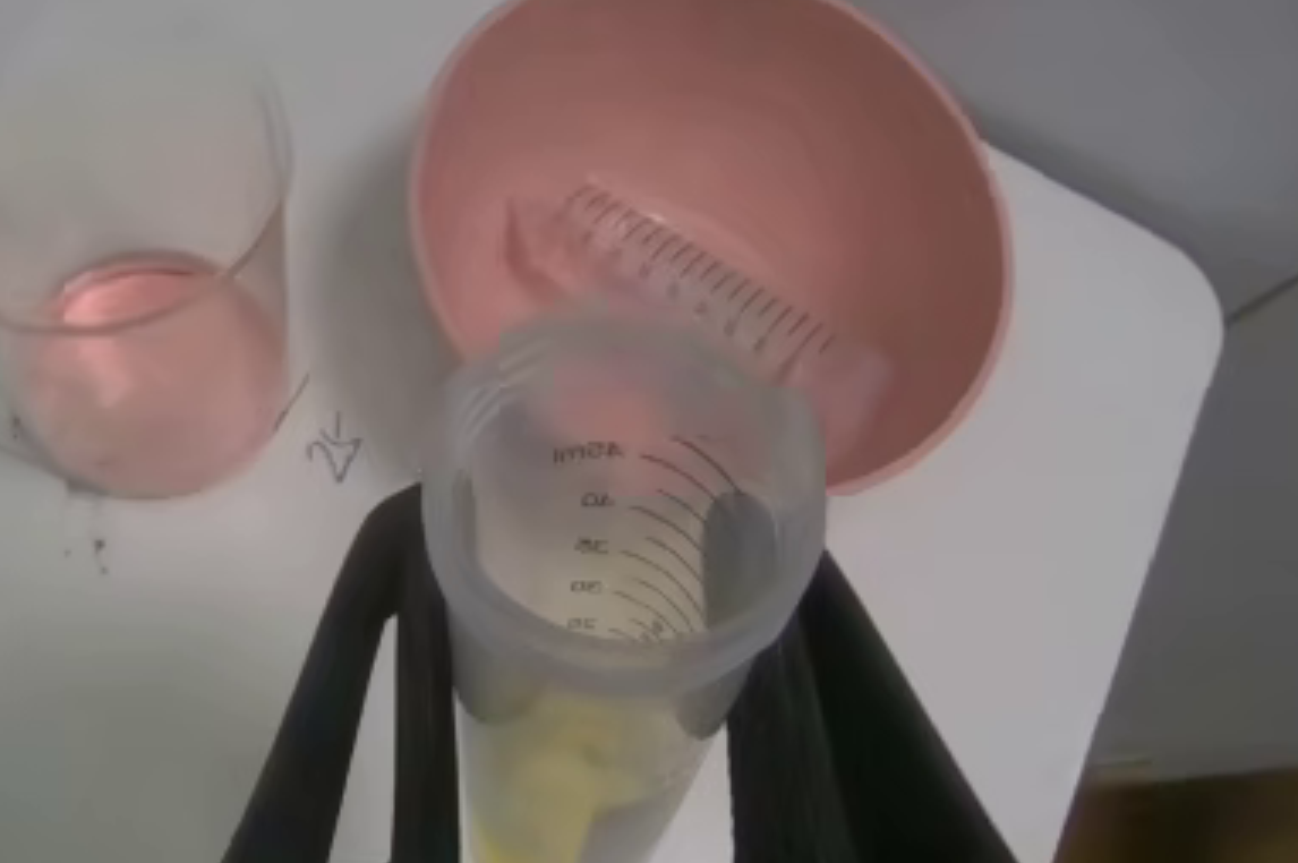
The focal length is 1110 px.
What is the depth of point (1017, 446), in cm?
34.6
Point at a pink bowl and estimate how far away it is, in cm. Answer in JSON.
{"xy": [677, 83], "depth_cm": 30.7}
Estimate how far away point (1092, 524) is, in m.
0.344
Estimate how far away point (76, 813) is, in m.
0.278
